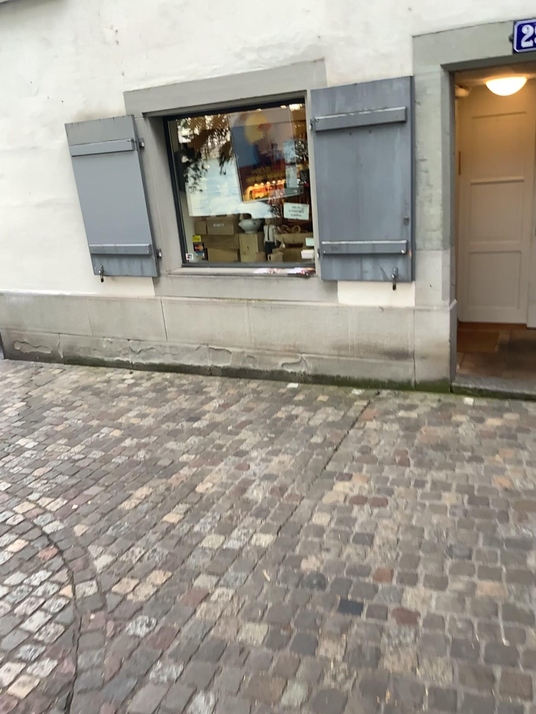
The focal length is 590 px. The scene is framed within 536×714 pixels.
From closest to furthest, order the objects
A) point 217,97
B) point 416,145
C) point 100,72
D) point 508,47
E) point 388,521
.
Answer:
point 388,521 < point 508,47 < point 416,145 < point 217,97 < point 100,72

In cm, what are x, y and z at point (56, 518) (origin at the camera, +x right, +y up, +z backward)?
(-106, -85, -297)

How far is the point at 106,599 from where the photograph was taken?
232 cm

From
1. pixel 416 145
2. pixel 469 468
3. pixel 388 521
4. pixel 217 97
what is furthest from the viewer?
pixel 217 97

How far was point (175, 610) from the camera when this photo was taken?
2.21 m

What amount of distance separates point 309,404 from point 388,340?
71cm

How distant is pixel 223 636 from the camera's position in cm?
205

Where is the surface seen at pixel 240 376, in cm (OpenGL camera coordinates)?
(-21, -22, -469)

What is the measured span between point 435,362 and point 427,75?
5.94 ft

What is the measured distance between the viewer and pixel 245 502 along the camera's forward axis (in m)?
2.90

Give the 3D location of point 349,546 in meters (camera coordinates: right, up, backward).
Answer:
(0.34, -0.82, -2.46)

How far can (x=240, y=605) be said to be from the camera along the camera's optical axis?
2.19 meters

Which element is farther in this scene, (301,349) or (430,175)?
(301,349)

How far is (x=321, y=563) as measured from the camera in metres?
2.38

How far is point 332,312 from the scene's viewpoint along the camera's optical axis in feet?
14.0

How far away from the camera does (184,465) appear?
11.0ft

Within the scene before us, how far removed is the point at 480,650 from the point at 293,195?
336 cm

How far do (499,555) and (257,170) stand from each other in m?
3.28

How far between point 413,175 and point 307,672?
9.43 ft

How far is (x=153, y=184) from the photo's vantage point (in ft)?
15.1

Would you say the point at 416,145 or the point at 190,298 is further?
the point at 190,298

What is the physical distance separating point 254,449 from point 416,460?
0.93 metres

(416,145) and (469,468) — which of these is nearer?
(469,468)
